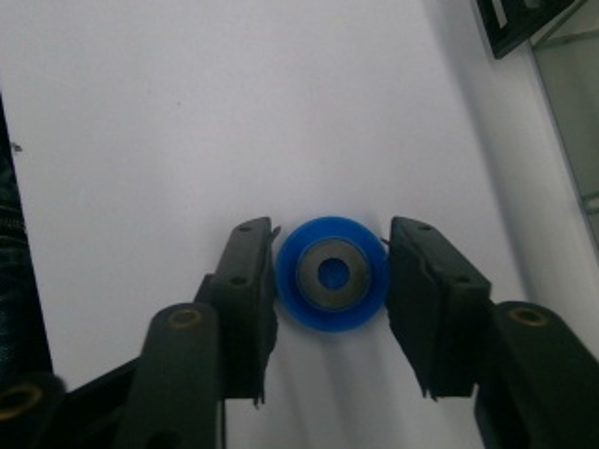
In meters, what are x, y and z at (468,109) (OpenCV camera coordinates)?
(0.048, -0.033, 0.116)

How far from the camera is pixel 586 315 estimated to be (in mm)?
110

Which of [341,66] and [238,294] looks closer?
[238,294]

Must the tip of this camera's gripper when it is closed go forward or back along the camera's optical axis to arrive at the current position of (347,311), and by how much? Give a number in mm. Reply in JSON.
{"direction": "back", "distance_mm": 17}

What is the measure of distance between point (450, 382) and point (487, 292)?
18 millimetres

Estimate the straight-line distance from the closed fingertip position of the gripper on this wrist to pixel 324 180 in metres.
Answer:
0.02

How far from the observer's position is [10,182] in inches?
6.73

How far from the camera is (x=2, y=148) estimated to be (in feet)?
0.58

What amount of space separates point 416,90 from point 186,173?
70 millimetres

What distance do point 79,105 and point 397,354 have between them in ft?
0.37

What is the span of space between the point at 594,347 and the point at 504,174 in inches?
2.03

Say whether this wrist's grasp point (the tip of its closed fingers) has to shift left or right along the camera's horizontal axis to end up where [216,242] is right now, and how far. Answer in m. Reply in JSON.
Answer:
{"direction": "left", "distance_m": 0.030}

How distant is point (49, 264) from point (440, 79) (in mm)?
122

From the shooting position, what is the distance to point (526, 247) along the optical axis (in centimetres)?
11.2

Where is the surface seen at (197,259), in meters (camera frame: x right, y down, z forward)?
(-0.028, 0.009, 0.111)

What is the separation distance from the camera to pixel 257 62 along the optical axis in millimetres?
117

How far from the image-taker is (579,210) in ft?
0.37

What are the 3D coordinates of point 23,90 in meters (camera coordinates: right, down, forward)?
(-0.080, -0.039, 0.116)

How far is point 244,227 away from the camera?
3.53 inches

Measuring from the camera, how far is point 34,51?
117 mm

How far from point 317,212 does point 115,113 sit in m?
0.06

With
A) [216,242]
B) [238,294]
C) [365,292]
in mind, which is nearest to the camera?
[238,294]

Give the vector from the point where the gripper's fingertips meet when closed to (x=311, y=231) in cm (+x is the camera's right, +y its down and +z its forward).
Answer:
(-0.5, -0.5, -2.2)

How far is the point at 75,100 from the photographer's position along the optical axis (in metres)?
0.12

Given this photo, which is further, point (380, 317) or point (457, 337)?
point (380, 317)

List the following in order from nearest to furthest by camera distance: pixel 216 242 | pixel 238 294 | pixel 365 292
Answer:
pixel 238 294 → pixel 365 292 → pixel 216 242

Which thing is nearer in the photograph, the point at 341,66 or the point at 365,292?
the point at 365,292
